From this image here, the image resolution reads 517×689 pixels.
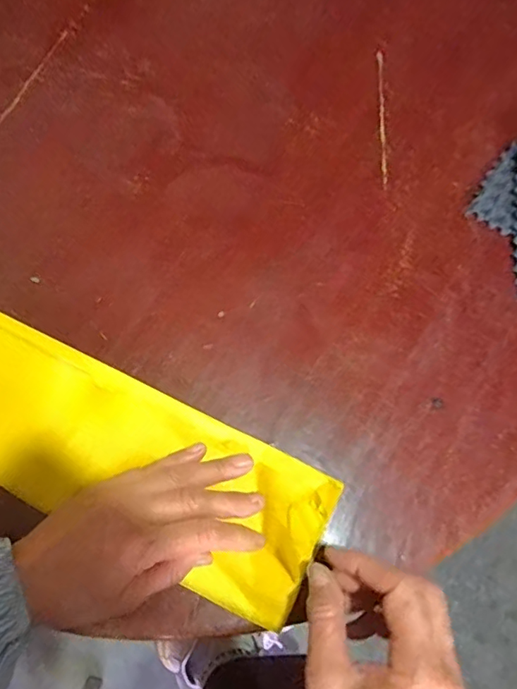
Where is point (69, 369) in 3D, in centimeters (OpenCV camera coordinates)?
(-13.7, 1.9, 36.2)

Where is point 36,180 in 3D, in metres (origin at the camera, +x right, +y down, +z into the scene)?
(-0.185, -0.134, 0.426)

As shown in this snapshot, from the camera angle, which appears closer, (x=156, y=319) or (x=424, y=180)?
(x=156, y=319)

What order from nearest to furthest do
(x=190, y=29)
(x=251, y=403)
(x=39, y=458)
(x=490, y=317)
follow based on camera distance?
(x=39, y=458) → (x=251, y=403) → (x=490, y=317) → (x=190, y=29)

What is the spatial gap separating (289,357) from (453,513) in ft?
0.511

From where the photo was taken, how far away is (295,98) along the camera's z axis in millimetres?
484

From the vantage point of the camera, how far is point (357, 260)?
1.434 feet

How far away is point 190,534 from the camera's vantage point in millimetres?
305

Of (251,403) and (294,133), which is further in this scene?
(294,133)

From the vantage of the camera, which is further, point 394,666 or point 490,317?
point 490,317

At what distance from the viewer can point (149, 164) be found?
0.449 m

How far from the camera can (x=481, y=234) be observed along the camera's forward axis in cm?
45.6

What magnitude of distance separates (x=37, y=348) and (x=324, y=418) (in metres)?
0.214

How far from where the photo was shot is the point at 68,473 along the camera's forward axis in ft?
1.111

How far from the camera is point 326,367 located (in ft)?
1.344

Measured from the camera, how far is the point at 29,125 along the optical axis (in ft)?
1.449

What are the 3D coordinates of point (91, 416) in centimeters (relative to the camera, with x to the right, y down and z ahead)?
(-11.9, 5.1, 35.3)

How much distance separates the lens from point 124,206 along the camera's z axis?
433mm

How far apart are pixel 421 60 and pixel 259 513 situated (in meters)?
0.404

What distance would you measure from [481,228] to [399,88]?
0.467 ft

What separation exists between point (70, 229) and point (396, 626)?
355 millimetres

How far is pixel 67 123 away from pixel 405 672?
18.15 inches

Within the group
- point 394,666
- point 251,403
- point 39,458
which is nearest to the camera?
point 394,666
